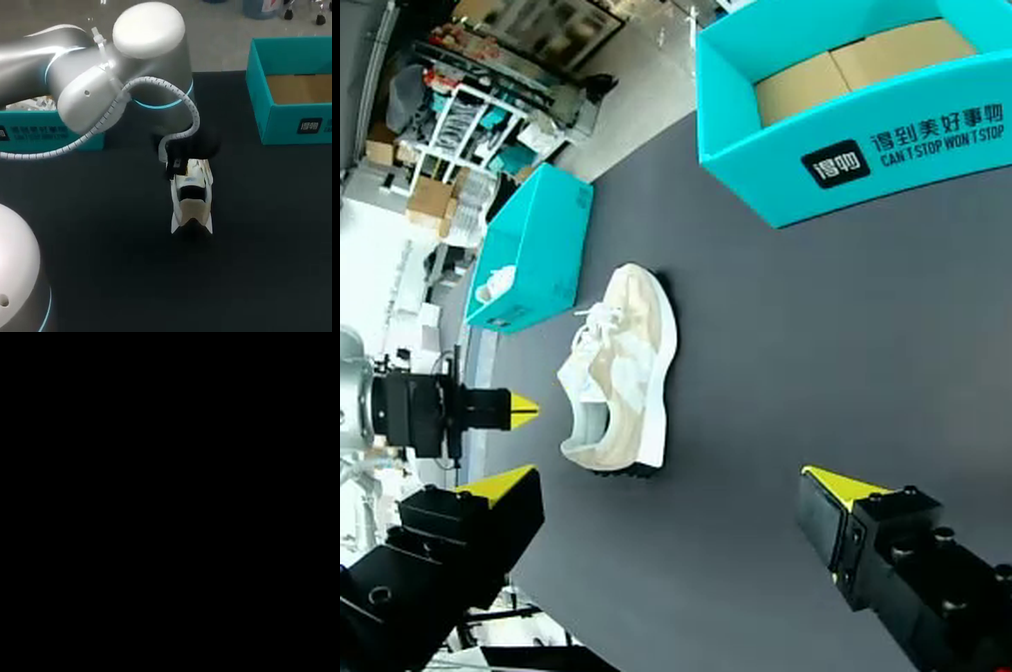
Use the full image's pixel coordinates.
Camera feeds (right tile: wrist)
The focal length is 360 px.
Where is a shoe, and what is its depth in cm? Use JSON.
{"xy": [617, 369], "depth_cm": 42.1}
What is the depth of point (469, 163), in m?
3.315
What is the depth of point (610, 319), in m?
0.444
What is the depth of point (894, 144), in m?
0.236
